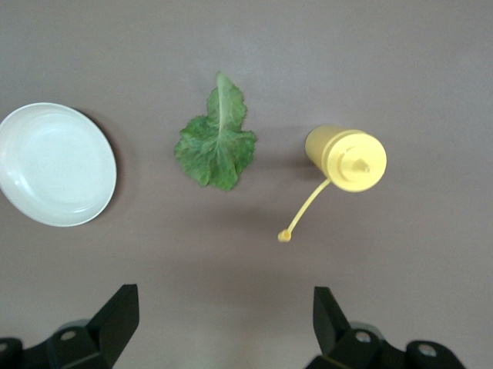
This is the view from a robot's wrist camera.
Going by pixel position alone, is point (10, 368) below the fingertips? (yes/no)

yes

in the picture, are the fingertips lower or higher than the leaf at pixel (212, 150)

lower

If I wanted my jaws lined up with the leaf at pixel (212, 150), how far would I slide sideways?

4.0 cm left

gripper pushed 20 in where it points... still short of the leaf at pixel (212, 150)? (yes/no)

no

